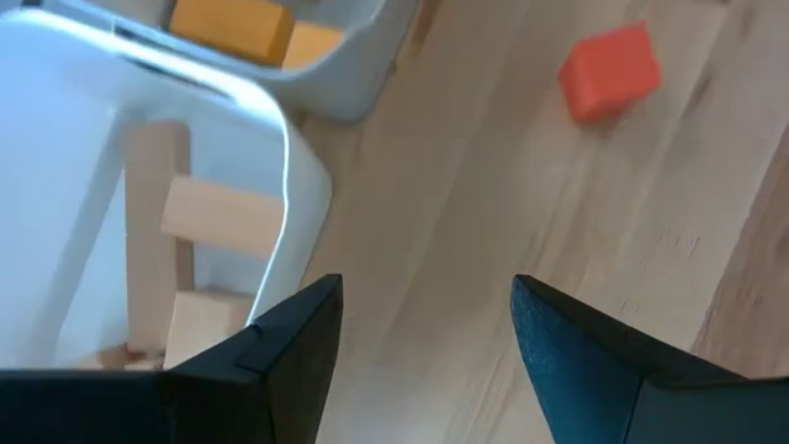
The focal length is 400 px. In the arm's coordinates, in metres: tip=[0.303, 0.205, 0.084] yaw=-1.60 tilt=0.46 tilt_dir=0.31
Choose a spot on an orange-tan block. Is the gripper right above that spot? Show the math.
Orange-tan block: pixel (242, 26)
Going straight down, the gripper lands at: (448, 279)
Offset right in the image ≈ -0.107 m
Offset up in the image ≈ 0.133 m
Image right, in the arm's axes = (cos(yaw), sin(yaw)) = (cos(-1.60), sin(-1.60)) = (-0.029, -1.000)
Image up, in the arm's axes = (-sin(yaw), cos(yaw)) = (1.000, -0.029)
Move = offset right * image right + offset up * image up = -0.107 * (-0.029, -1.000) + 0.133 * (1.000, -0.029) = (0.136, 0.103) m
New position = tip + move = (0.303, 0.205) + (0.136, 0.103) = (0.439, 0.308) m
Distance to move = sqrt(0.136^2 + 0.103^2) = 0.171 m
Lined up (within 0.02 m)? 0.171 >= 0.02, so no
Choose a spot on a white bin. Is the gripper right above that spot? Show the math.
White bin: pixel (80, 91)
Going straight down, the gripper lands at: (448, 279)
Offset right in the image ≈ -0.178 m
Offset up in the image ≈ 0.093 m
Image right, in the arm's axes = (cos(yaw), sin(yaw)) = (cos(-1.60), sin(-1.60)) = (-0.029, -1.000)
Image up, in the arm's axes = (-sin(yaw), cos(yaw)) = (1.000, -0.029)
Move = offset right * image right + offset up * image up = -0.178 * (-0.029, -1.000) + 0.093 * (1.000, -0.029) = (0.098, 0.175) m
New position = tip + move = (0.303, 0.205) + (0.098, 0.175) = (0.401, 0.380) m
Distance to move = sqrt(0.098^2 + 0.175^2) = 0.201 m
Lined up (within 0.02 m)? 0.201 >= 0.02, so no
